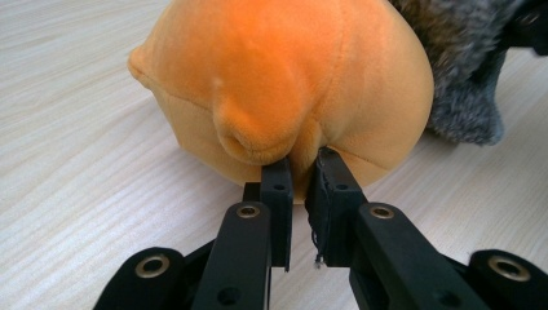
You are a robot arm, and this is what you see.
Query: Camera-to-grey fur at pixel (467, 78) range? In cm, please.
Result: About 15.0 centimeters.
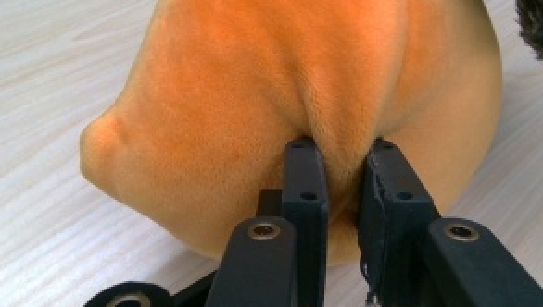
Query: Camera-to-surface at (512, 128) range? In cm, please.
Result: About 22.9 centimeters.
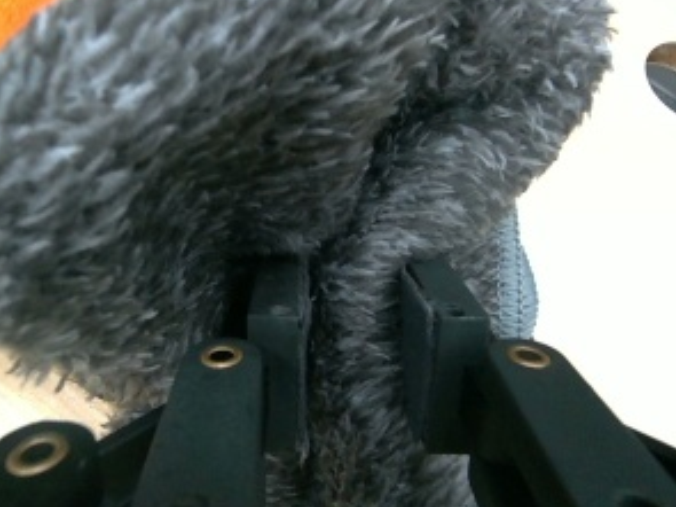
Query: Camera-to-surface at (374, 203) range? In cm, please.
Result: About 9.0 centimeters.
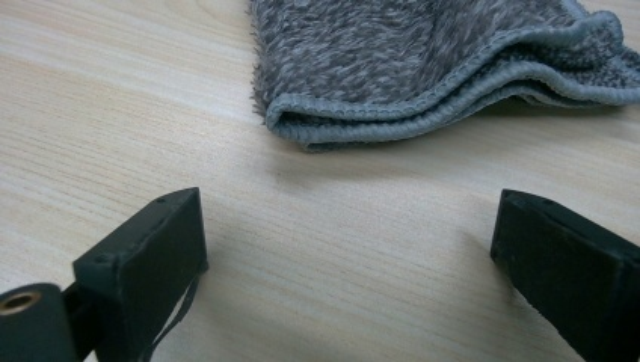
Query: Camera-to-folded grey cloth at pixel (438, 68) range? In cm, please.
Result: About 10.5 centimeters.
